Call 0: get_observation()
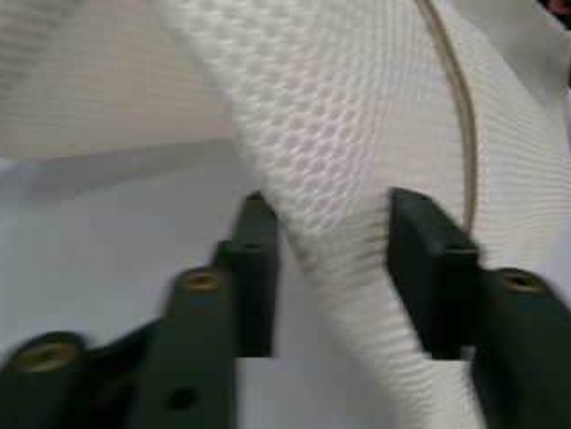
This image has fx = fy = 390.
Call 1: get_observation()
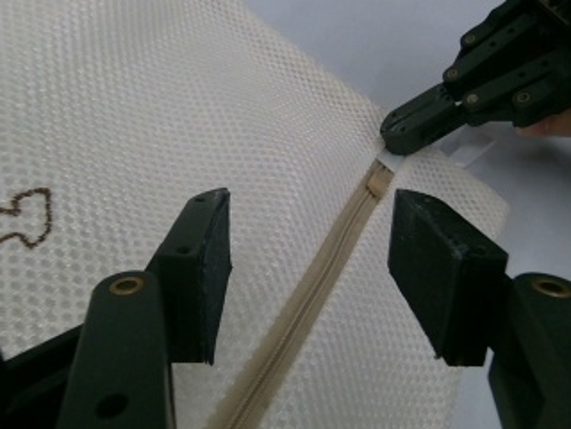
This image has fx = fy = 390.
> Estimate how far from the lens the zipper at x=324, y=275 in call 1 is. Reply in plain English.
The z-distance from the camera to the zipper at x=324, y=275 in call 1 is 18.0 cm.
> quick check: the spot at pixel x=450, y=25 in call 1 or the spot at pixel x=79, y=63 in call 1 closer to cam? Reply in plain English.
The nearer to the camera, of the spot at pixel x=450, y=25 in call 1 and the spot at pixel x=79, y=63 in call 1, is the spot at pixel x=79, y=63 in call 1.
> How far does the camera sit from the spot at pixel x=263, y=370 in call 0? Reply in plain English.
The estimated depth of the spot at pixel x=263, y=370 in call 0 from the camera is 17.7 cm.
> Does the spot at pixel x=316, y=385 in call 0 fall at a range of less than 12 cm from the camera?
no
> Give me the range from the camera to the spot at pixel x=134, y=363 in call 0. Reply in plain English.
The spot at pixel x=134, y=363 in call 0 has a depth from the camera of 6.8 cm.
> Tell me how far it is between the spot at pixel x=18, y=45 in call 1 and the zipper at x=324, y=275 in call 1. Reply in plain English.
Between the spot at pixel x=18, y=45 in call 1 and the zipper at x=324, y=275 in call 1, the distance is 17.2 cm.
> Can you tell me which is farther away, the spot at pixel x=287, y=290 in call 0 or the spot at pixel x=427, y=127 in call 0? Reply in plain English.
Given the spot at pixel x=287, y=290 in call 0 and the spot at pixel x=427, y=127 in call 0, the farther one from the lens is the spot at pixel x=287, y=290 in call 0.
